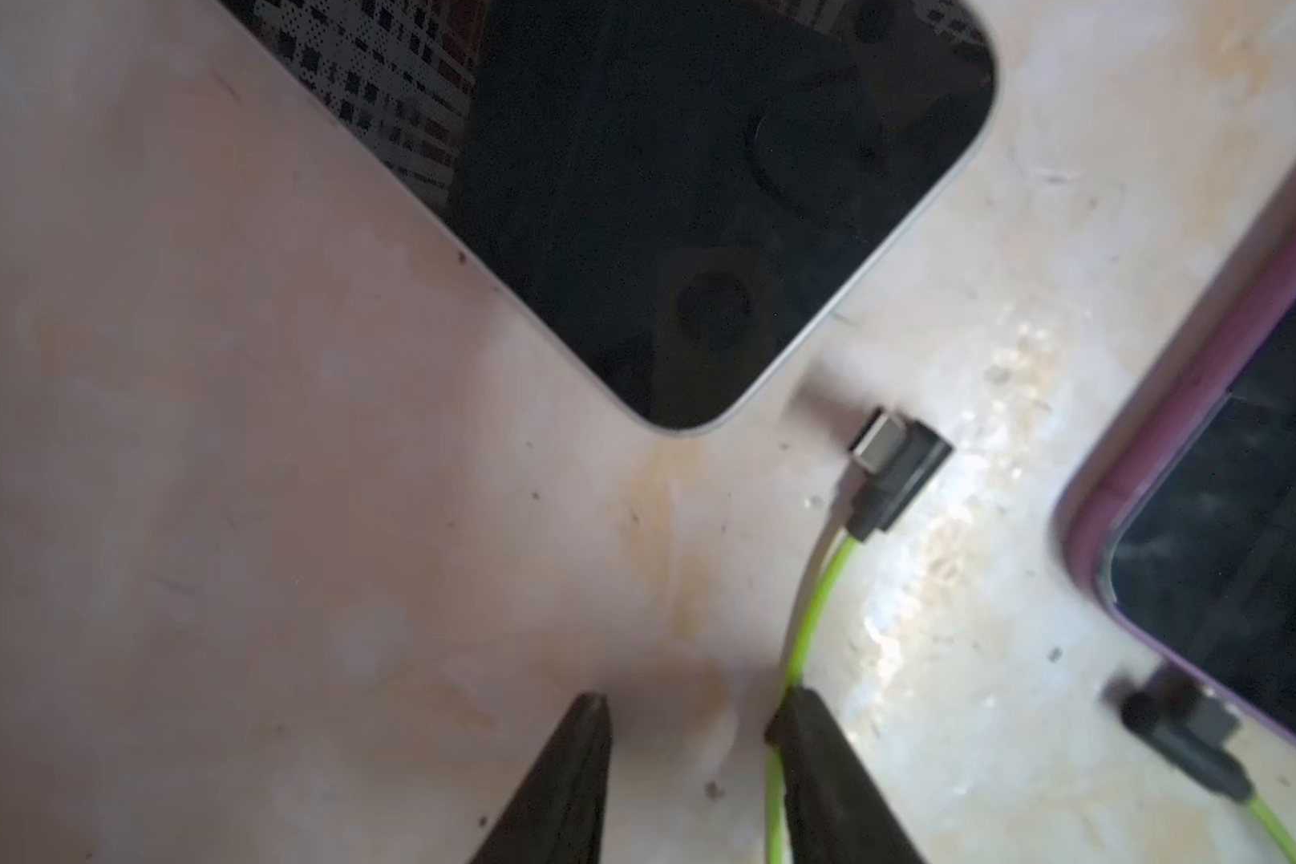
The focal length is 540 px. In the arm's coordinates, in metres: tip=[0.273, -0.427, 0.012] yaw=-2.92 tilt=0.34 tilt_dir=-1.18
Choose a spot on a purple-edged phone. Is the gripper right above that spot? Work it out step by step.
Purple-edged phone: at (1262, 533)
Where the gripper would land: (692, 713)
Offset right in the image ≈ 0.086 m
Offset up in the image ≈ 0.035 m
Image right, in the arm's axes = (cos(yaw), sin(yaw)) = (cos(-2.92), sin(-2.92)) = (-0.976, -0.220)
Image up, in the arm's axes = (-sin(yaw), cos(yaw)) = (0.220, -0.976)
Move = offset right × image right + offset up × image up = 0.086 × (-0.976, -0.220) + 0.035 × (0.220, -0.976) = (-0.076, -0.053) m
Goal = tip + move = (0.273, -0.427) + (-0.076, -0.053) = (0.197, -0.480) m
Distance to move = √((-0.076)² + (-0.053)²) = 0.093 m
Lined up (within 0.02 m)? 0.093 ≥ 0.02, so no
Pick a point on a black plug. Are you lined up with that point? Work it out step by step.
Black plug: at (899, 449)
Where the gripper would land: (692, 713)
Offset right in the image ≈ 0.034 m
Offset up in the image ≈ 0.046 m
Image right, in the arm's axes = (cos(yaw), sin(yaw)) = (cos(-2.92), sin(-2.92)) = (-0.976, -0.220)
Image up, in the arm's axes = (-sin(yaw), cos(yaw)) = (0.220, -0.976)
Move = offset right × image right + offset up × image up = 0.034 × (-0.976, -0.220) + 0.046 × (0.220, -0.976) = (-0.023, -0.052) m
Goal = tip + move = (0.273, -0.427) + (-0.023, -0.052) = (0.250, -0.479) m
Distance to move = √((-0.023)² + (-0.052)²) = 0.057 m
Lined up (within 0.02 m)? 0.057 ≥ 0.02, so no
